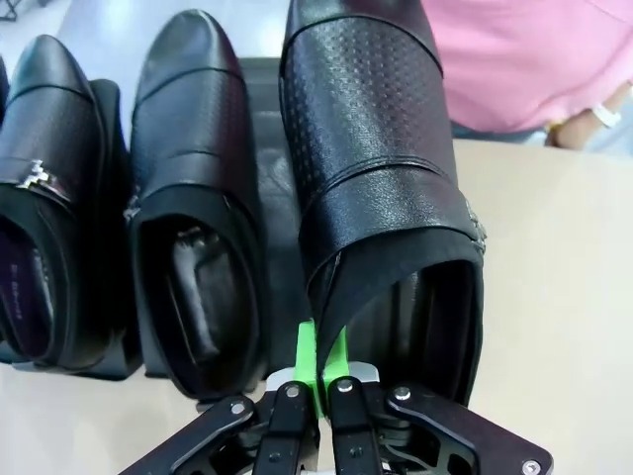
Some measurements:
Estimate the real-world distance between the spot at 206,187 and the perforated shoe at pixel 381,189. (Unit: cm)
It's about 9.8 cm.
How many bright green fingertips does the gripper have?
The gripper has two bright green fingertips.
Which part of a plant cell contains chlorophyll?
The chloroplast
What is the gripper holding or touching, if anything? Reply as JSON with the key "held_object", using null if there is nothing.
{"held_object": "black shoe"}
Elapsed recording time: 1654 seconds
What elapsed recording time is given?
1654 seconds
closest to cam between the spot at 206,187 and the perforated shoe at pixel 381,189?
the perforated shoe at pixel 381,189
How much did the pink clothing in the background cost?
The photo can't show what the pink clothing cost, so I can't tell.
